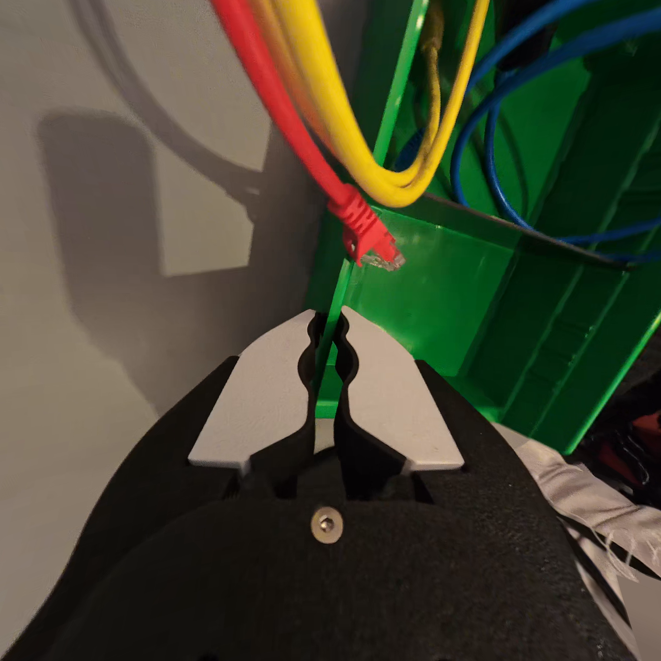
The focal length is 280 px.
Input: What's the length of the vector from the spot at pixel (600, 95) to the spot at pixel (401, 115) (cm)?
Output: 14.9 cm.
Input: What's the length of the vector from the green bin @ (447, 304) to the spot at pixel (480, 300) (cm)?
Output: 3.4 cm.
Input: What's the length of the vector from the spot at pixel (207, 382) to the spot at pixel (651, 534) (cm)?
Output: 55.3 cm.
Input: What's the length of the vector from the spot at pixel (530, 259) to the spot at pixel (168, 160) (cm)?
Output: 26.7 cm.
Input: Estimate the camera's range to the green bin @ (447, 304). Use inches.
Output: 9.3 in.
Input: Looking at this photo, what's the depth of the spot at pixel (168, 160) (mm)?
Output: 159 mm.
